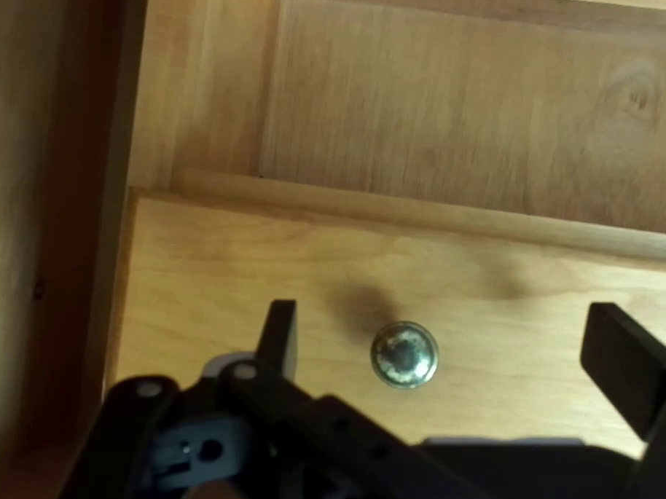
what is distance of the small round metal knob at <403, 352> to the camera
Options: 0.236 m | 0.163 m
0.163 m
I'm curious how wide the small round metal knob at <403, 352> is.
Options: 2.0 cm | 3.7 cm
2.0 cm
